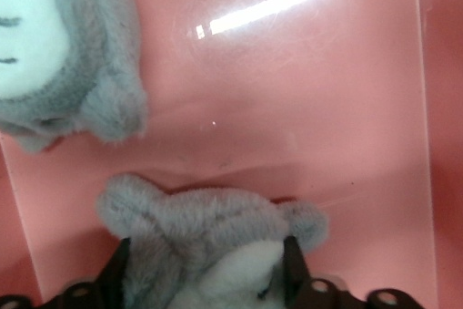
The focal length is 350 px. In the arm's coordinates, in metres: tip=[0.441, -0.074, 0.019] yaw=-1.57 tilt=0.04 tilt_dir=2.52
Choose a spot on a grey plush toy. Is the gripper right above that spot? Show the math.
Grey plush toy: at (212, 254)
Spot straight below the gripper: (208, 251)
Error right in the picture ≈ 0.003 m
Error up in the picture ≈ 0.011 m
Picture right, in the arm's axes = (cos(yaw), sin(yaw)) = (cos(-1.57), sin(-1.57)) = (0.001, -1.000)
Picture up, in the arm's axes = (-sin(yaw), cos(yaw)) = (1.000, 0.001)
Move = error right * picture right + error up * picture up = 0.003 * (0.001, -1.000) + 0.011 * (1.000, 0.001) = (0.011, -0.003) m
Goal = tip + move = (0.441, -0.074) + (0.011, -0.003) = (0.452, -0.077) m
Length of the move = sqrt(0.011^2 + (-0.003)^2) = 0.011 m
Lined up (within 0.02 m)? 0.011 < 0.02, so yes
